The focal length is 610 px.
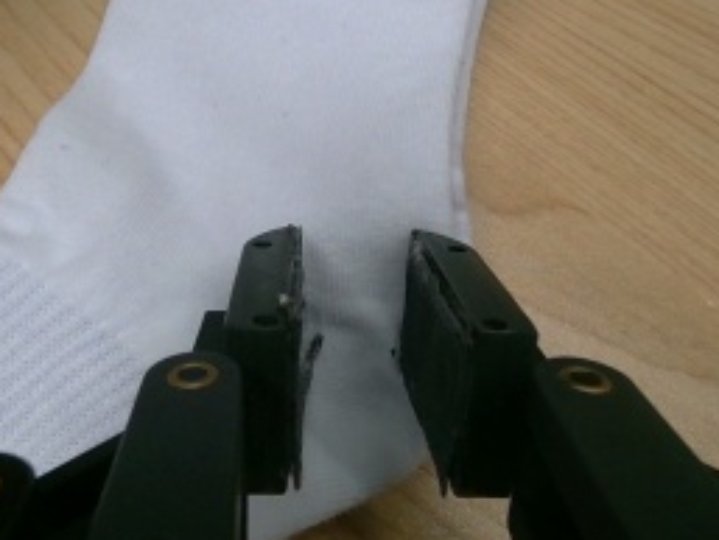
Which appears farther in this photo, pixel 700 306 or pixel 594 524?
pixel 700 306

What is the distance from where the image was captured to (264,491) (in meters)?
0.07

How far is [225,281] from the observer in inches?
3.91

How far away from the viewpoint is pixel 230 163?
11.2 cm

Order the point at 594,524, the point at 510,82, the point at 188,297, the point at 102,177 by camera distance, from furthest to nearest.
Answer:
the point at 510,82, the point at 102,177, the point at 188,297, the point at 594,524

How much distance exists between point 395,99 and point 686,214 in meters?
0.06

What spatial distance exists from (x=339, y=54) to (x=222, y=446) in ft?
0.31

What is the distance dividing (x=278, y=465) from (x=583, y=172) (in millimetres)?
93

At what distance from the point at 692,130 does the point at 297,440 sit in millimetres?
114

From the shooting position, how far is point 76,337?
10.7 cm

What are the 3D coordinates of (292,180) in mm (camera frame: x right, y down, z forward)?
(-12, -16, 110)

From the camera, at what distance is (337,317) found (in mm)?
99

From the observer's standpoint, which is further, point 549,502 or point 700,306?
point 700,306

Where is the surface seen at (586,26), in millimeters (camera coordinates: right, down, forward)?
(54, -59, 151)

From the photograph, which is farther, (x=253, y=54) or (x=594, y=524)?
(x=253, y=54)

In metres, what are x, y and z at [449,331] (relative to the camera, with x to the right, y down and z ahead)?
(0.011, 0.008, 0.076)

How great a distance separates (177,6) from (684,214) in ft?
0.40

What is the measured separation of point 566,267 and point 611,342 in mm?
16

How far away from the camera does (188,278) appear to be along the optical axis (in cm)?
9.9

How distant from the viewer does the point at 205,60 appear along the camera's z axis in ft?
0.44

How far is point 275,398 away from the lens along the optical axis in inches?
2.86

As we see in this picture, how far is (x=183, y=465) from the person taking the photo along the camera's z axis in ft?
0.18

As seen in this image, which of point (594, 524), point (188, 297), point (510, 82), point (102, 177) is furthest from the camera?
point (510, 82)
